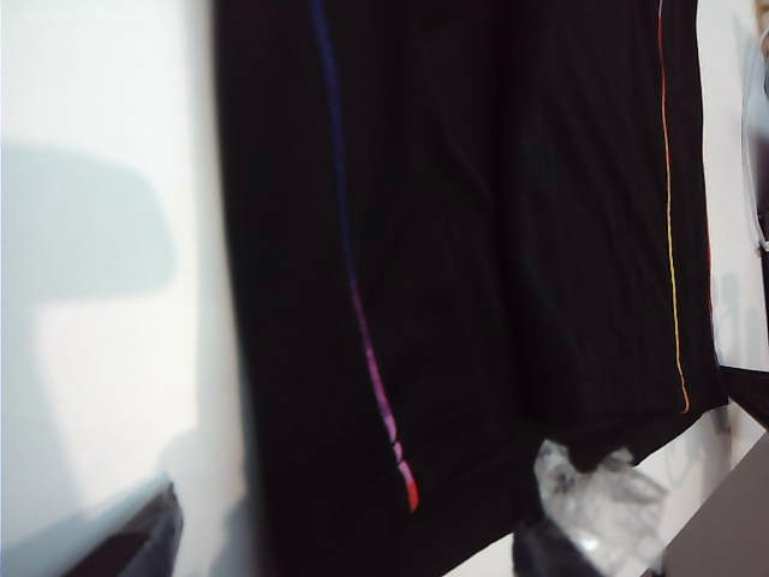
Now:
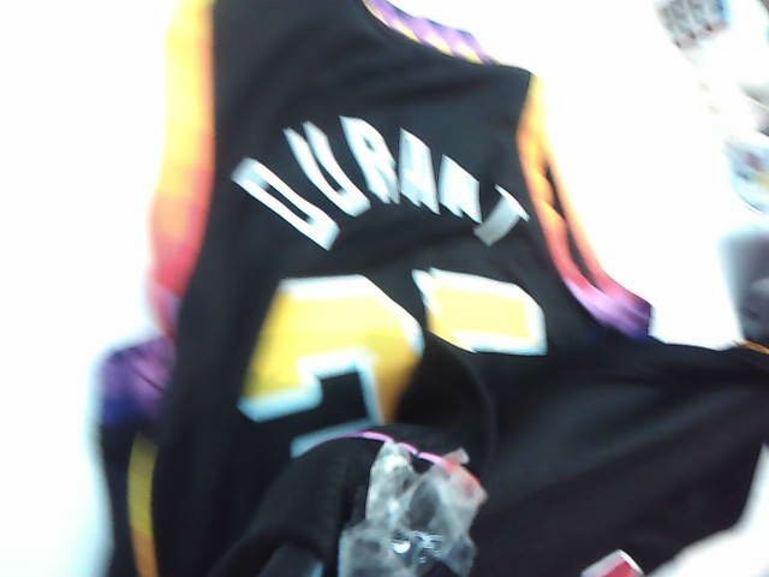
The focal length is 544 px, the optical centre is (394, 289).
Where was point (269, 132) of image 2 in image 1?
out of view
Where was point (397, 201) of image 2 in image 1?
out of view
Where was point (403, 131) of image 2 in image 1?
out of view
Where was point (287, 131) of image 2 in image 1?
out of view
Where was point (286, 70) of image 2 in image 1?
out of view
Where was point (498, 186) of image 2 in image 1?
out of view
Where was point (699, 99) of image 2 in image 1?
out of view
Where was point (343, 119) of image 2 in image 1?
out of view
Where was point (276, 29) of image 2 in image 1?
out of view
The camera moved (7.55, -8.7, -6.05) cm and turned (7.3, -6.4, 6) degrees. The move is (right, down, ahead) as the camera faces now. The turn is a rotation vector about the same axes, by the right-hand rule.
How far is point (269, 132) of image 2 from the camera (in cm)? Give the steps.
Same point in image 1: out of view, so can't triangulate
Depth by eye ≈ 26.3 cm
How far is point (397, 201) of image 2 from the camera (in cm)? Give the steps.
Same point in image 1: out of view, so can't triangulate
Depth by eye ≈ 30.8 cm
